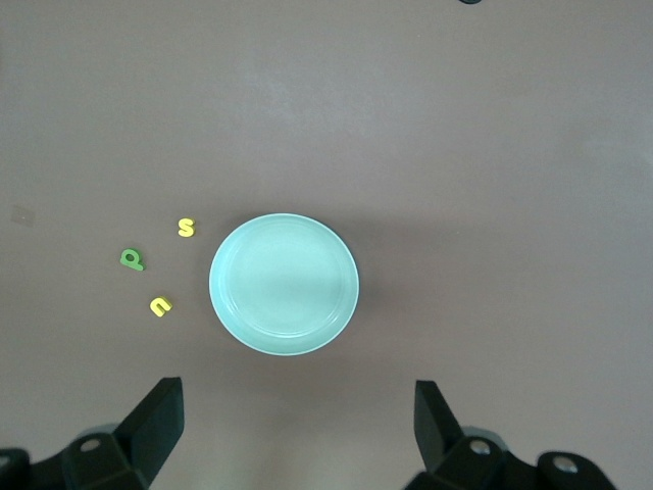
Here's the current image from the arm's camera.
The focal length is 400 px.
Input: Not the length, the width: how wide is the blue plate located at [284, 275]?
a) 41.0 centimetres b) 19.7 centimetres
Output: b)
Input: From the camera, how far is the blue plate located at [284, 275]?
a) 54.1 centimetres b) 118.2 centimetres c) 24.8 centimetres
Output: a)
